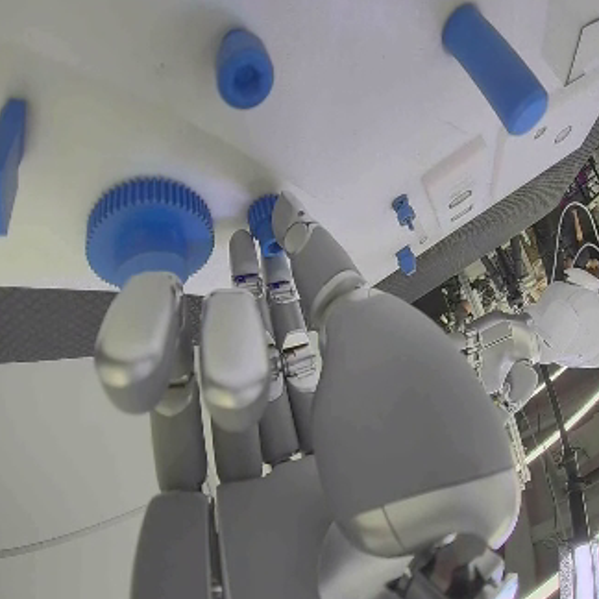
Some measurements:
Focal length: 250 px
* **Euclidean pixel (x=305, y=154)–the blue toothed gear at (x=150, y=226) (mm):** 72
* **estimated depth of the longer cylinder (mm):** 48
